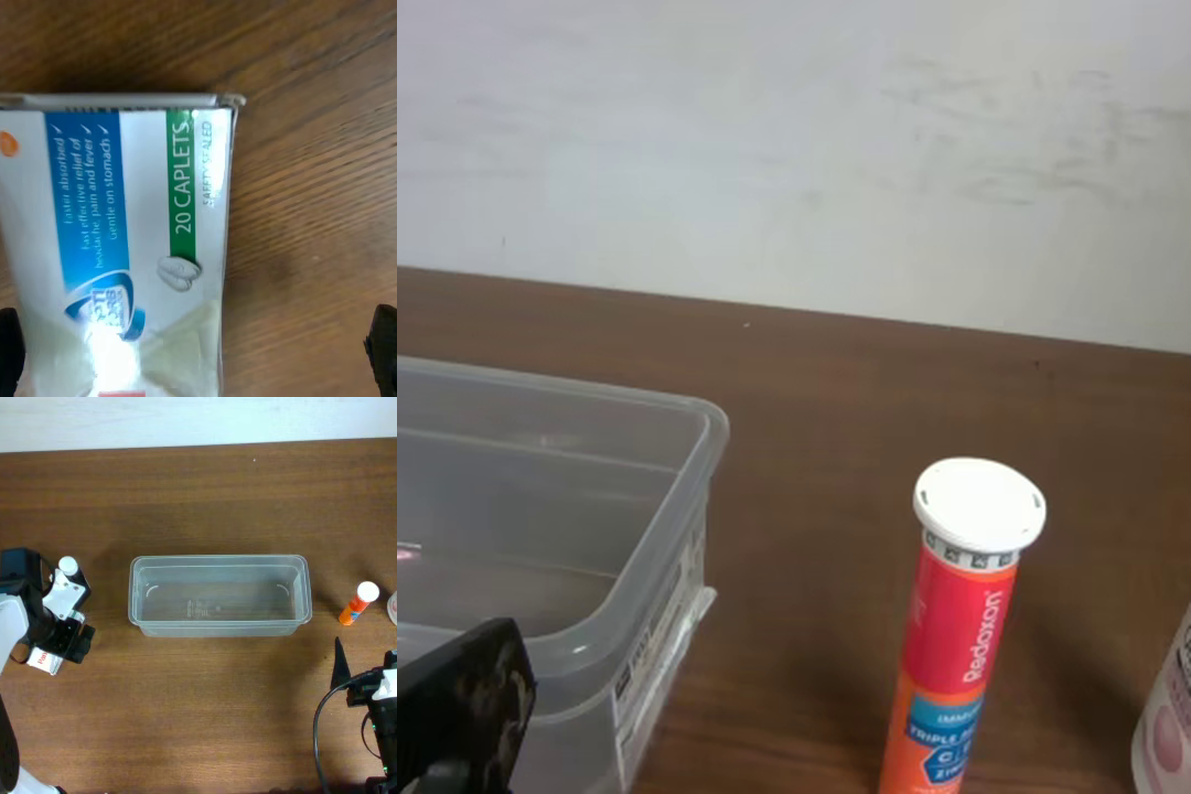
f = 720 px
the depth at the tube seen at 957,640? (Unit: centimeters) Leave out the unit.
19.4

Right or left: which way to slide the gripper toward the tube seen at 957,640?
right

